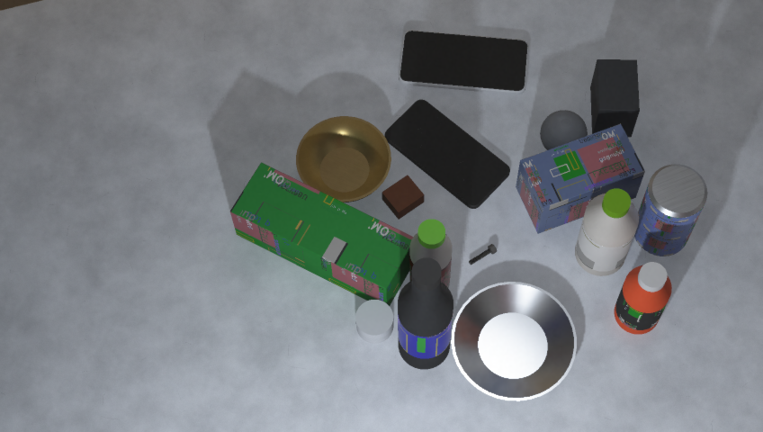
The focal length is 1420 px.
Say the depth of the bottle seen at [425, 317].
The camera is separated from the bottle seen at [425, 317] by 149 cm.

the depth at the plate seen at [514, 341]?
The camera sees the plate seen at [514, 341] at a depth of 164 cm.

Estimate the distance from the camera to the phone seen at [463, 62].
Looking through the camera, the phone seen at [463, 62] is about 179 cm away.

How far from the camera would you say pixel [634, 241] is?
In this image, the depth of pixel [634, 241] is roughly 169 cm.

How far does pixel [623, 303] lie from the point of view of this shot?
The distance between the lens and pixel [623, 303] is 160 cm.

